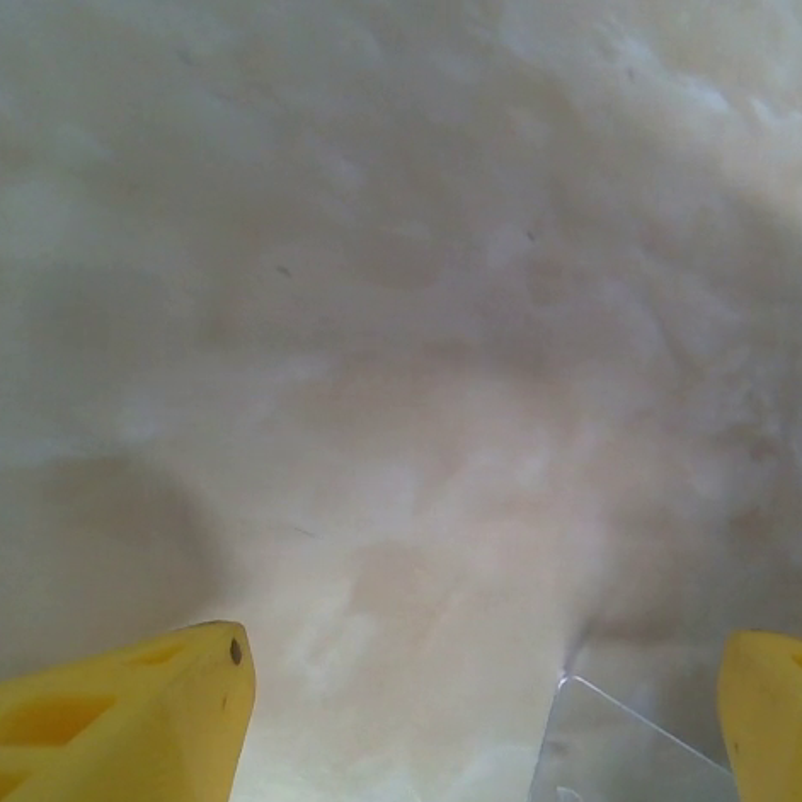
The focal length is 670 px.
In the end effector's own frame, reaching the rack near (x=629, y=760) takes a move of 3.3 centimetres to the right, 6.8 centimetres down and 3.4 centimetres forward.
